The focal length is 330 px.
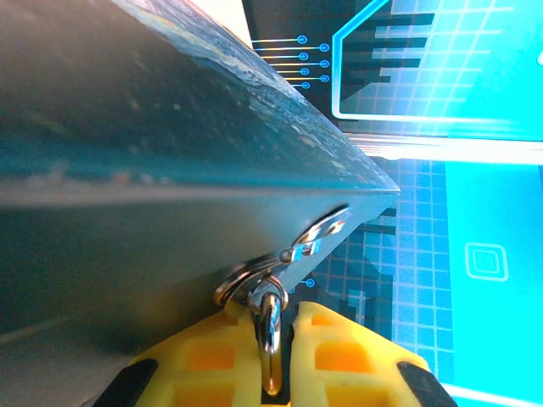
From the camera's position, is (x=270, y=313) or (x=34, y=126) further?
(x=270, y=313)

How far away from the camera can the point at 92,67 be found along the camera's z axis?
47mm

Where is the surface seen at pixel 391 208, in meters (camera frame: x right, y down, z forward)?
(0.270, 0.012, 0.742)

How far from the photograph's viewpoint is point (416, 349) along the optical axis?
0.613 metres

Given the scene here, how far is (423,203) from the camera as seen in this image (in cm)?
73.5

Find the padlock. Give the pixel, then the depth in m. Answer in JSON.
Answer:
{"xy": [271, 337], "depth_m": 0.069}

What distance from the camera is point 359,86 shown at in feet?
2.185

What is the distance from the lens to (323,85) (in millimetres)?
678

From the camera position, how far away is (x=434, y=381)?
0.056m

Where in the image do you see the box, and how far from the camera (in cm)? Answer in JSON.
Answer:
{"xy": [170, 170], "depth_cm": 4.3}

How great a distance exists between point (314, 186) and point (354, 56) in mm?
611

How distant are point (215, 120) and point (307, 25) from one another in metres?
0.579

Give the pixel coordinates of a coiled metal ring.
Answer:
[282, 287]

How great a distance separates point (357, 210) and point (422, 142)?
2.429 feet

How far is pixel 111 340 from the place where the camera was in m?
0.060

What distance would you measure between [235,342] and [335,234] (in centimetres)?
6.0

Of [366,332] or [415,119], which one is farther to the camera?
[415,119]

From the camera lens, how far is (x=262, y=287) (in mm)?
84

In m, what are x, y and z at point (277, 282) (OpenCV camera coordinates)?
(0.001, 0.021, 0.085)

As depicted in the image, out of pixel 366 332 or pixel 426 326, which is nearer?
pixel 366 332
